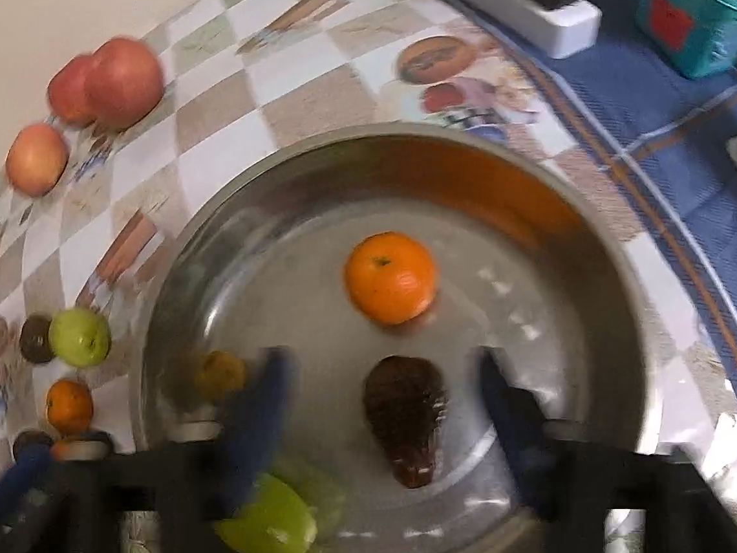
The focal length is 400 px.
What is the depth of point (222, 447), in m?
0.072
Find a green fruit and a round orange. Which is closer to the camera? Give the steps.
Green fruit: at (274, 528), depth ≈ 12.6 cm
Round orange: at (388, 274), depth ≈ 15.8 cm
Compare the depths: 12.6 < 15.8
Closer to the camera: green fruit
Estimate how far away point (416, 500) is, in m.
0.151
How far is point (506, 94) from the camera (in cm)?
21.2
